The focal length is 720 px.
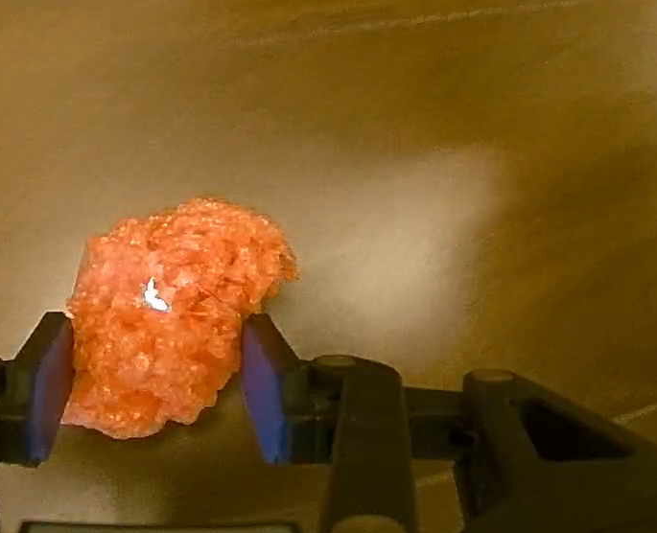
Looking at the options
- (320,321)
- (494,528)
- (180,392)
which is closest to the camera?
(494,528)

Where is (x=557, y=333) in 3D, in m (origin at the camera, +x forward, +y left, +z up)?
(0.215, -0.071, -0.021)

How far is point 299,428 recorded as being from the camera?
10.5cm

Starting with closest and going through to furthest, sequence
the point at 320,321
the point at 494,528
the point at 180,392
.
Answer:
1. the point at 494,528
2. the point at 180,392
3. the point at 320,321

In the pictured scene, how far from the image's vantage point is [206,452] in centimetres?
19.1

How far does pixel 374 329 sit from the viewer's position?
0.206m

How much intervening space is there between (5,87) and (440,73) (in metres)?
0.140

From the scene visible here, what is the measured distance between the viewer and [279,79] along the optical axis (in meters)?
0.217

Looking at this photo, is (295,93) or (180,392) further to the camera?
(295,93)

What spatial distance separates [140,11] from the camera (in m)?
0.216

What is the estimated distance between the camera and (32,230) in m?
0.197

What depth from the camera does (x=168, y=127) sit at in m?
0.209

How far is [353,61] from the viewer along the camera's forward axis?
22.2 cm

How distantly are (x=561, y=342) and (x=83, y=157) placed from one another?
0.156 meters

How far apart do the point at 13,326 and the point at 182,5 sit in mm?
115

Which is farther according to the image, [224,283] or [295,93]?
[295,93]

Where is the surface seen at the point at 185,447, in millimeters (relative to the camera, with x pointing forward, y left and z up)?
(191, 38, -50)

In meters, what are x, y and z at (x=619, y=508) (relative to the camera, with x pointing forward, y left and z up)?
(0.073, -0.033, -0.027)

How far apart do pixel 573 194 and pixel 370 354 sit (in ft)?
0.279

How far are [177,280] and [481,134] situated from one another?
0.398 ft

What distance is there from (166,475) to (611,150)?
0.572ft

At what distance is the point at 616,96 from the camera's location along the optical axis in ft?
0.773

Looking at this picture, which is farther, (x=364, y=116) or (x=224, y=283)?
(x=364, y=116)
